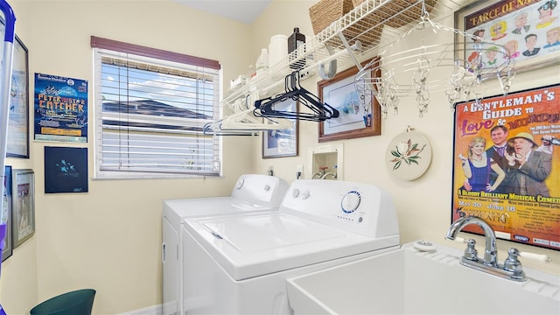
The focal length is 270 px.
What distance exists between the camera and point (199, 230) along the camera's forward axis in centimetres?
120

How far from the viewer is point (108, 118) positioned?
211 centimetres

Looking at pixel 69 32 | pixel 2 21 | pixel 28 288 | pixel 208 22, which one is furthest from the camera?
pixel 208 22

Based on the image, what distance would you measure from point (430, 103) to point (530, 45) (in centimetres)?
35

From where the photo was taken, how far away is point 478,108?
97 cm

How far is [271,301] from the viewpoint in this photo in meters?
0.84

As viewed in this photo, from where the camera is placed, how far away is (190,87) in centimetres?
243

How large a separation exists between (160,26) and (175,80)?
1.45 feet

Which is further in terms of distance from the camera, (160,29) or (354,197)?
(160,29)

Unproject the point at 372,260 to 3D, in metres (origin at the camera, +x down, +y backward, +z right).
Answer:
(0.38, -1.01, 0.34)

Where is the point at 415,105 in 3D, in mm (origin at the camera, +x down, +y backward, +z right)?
(-230, -1188, 596)

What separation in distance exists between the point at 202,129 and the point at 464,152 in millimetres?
2026

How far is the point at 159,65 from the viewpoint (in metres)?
2.30

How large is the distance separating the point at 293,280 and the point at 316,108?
100cm

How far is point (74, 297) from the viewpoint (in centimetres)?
186

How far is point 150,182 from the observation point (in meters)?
2.20

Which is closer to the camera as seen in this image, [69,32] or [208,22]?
[69,32]

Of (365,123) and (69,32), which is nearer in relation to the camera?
(365,123)

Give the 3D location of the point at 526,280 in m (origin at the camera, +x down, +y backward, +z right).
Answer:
(0.36, -0.80, 0.73)

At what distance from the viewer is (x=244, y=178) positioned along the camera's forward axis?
2281 mm

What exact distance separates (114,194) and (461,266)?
2.22 m

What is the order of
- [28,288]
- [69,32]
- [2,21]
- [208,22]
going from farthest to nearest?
[208,22]
[69,32]
[28,288]
[2,21]

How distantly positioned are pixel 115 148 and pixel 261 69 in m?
1.31
